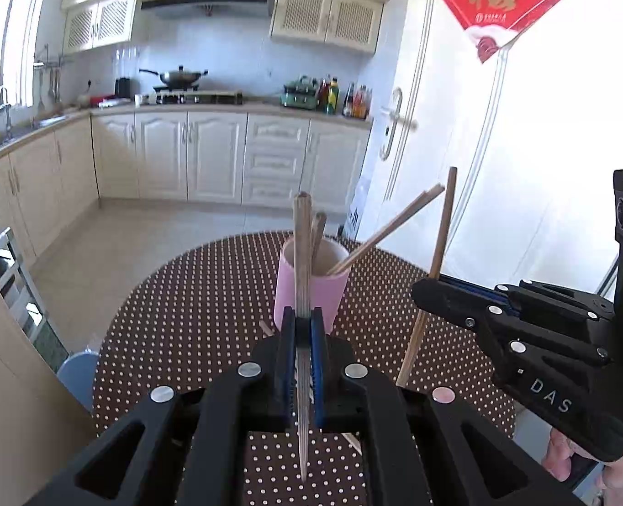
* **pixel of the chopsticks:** 302,256
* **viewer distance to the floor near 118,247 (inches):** 54
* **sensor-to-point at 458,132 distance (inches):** 21
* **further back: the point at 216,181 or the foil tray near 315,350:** no foil tray visible
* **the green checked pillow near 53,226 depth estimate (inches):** no green checked pillow in view
